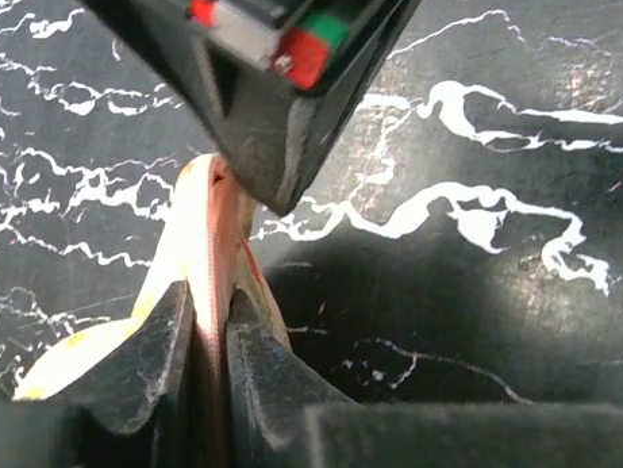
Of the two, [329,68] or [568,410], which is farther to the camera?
[329,68]

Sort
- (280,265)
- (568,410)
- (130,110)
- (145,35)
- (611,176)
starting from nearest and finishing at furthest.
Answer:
(568,410), (145,35), (611,176), (280,265), (130,110)

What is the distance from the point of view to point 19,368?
1.188ft

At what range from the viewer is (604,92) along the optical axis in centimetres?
20.9

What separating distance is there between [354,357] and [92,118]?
226mm

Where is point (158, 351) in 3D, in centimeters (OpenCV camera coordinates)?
(-2.6, 2.0, 9.5)

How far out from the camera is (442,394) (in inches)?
8.79

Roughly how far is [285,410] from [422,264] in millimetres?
166

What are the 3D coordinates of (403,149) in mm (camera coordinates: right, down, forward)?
(36, -34, 243)

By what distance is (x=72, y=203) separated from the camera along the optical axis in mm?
352

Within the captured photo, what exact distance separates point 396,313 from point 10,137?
320mm

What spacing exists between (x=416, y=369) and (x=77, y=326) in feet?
0.686

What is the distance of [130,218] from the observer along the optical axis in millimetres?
323

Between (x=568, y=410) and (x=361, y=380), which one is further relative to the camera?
(x=361, y=380)

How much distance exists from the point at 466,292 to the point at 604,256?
0.045 meters

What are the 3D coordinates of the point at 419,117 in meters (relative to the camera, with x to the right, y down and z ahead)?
(0.042, -0.046, 0.241)

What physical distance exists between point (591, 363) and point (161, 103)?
0.239m

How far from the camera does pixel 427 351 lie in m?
0.228

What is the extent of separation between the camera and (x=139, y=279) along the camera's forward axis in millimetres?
312

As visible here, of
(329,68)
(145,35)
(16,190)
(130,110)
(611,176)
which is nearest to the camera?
(329,68)

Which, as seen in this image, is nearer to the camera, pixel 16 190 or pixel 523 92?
pixel 523 92

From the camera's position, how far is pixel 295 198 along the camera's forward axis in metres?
0.148

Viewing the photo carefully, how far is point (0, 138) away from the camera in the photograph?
16.15 inches
